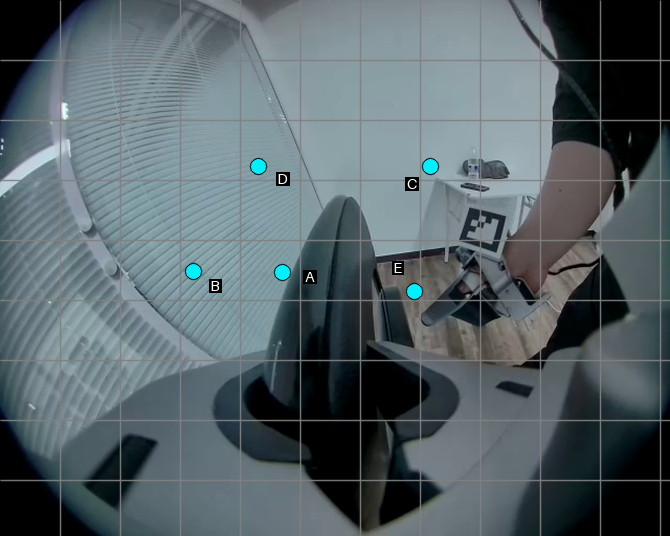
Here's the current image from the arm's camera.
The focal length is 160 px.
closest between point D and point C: point D
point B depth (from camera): 35.5 cm
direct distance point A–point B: 38.2 cm
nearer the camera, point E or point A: point A
